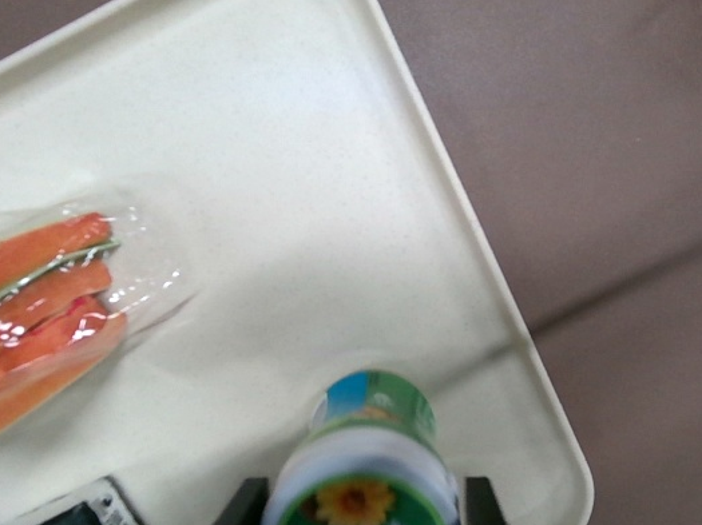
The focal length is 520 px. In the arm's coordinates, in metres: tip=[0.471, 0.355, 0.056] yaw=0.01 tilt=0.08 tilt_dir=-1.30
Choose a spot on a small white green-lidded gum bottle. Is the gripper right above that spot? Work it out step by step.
Small white green-lidded gum bottle: at (364, 522)
Going straight down, the gripper lands at: (370, 495)
Offset right in the image ≈ 0.000 m
Offset up in the image ≈ 0.005 m, after correcting for the viewing angle (in raw pixels, the point is below the landing spot)
Image right, in the arm's axes = (cos(yaw), sin(yaw)) = (cos(0.01), sin(0.01)) = (1.000, 0.010)
Image up, in the arm's axes = (-sin(yaw), cos(yaw)) = (-0.010, 1.000)
Move = offset right × image right + offset up × image up = 0.000 × (1.000, 0.010) + 0.005 × (-0.010, 1.000) = (0.000, 0.005) m
Goal = tip + move = (0.471, 0.355) + (0.000, 0.005) = (0.471, 0.360) m
Distance to move = √(0.000² + 0.005²) = 0.005 m
Lined up (within 0.02 m)? 0.005 < 0.02, so yes
